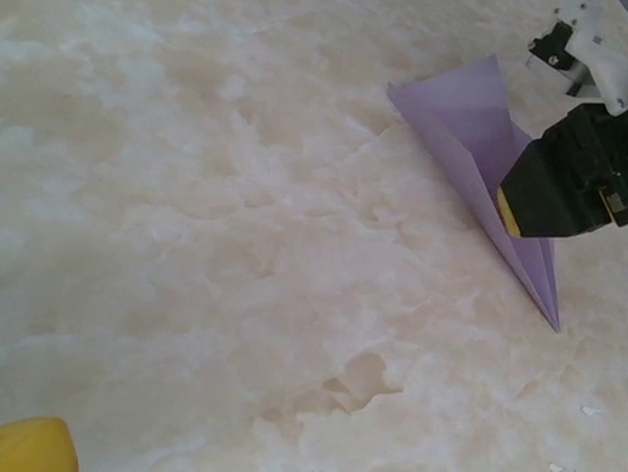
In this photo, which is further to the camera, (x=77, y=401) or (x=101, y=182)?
(x=101, y=182)

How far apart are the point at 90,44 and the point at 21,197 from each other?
4.60 inches

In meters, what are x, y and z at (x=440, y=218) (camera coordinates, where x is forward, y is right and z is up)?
(0.380, 0.087, 0.012)

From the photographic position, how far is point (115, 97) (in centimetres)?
33.1

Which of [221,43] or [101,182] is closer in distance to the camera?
[101,182]

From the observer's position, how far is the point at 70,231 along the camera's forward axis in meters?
0.279

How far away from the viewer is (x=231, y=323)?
285 mm

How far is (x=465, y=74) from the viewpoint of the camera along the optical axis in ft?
1.389

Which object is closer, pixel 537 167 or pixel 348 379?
pixel 348 379

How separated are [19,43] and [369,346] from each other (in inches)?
10.28

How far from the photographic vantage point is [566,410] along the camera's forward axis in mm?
334

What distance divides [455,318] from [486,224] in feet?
0.260

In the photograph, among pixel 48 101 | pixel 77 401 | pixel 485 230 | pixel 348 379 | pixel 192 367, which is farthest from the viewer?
pixel 485 230

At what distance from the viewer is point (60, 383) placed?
0.794ft

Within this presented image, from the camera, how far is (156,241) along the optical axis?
0.293 m

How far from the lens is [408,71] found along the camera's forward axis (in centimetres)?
45.4

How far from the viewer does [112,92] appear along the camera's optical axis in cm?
33.1

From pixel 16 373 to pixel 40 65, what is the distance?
0.582 ft

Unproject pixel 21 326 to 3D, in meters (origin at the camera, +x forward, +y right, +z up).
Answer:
(0.248, -0.127, -0.040)

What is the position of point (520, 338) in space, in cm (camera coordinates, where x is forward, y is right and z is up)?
(35.1, 13.4, -6.6)

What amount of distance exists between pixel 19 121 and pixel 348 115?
205 mm

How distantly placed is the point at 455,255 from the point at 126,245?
0.205 metres

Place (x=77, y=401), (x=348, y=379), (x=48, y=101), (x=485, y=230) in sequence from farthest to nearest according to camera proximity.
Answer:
(x=485, y=230), (x=48, y=101), (x=348, y=379), (x=77, y=401)
